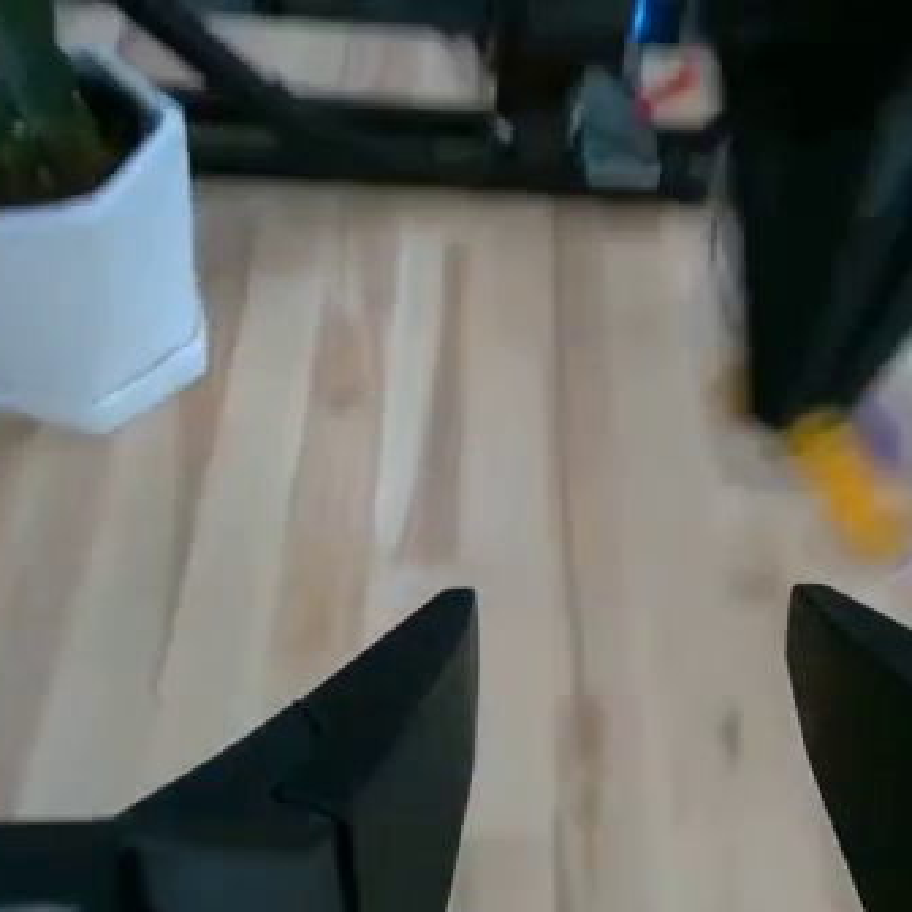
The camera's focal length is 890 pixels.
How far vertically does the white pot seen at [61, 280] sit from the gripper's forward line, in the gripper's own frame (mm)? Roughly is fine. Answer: up by 5
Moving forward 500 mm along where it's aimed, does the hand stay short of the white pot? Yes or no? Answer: No.
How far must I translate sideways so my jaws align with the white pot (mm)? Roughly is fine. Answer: left by 229
